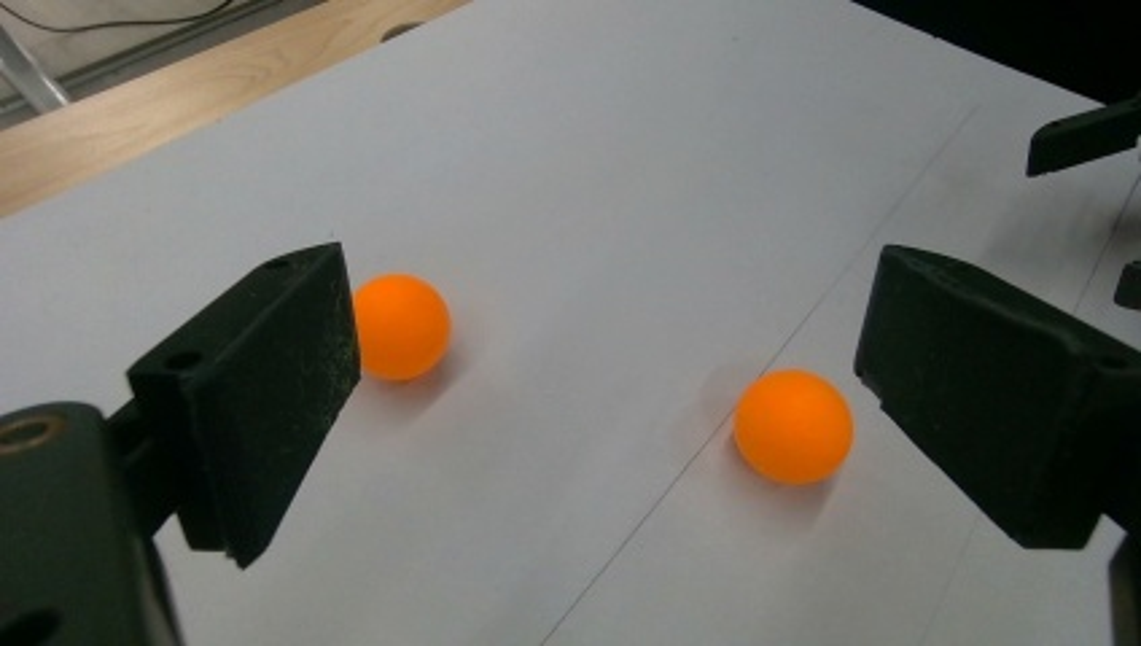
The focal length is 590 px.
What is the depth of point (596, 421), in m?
0.227
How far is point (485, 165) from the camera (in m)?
0.304
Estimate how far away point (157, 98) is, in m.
0.357
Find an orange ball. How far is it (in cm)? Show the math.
Pixel: (795, 418)
Endpoints: (735, 426), (851, 426)
Size in pixels = 851 - 735 = 116 px
Physical size: about 3.8 cm
Distance = focal length * physical size / size in pixels = 590 * 3.8 / 116 = 19.3 cm
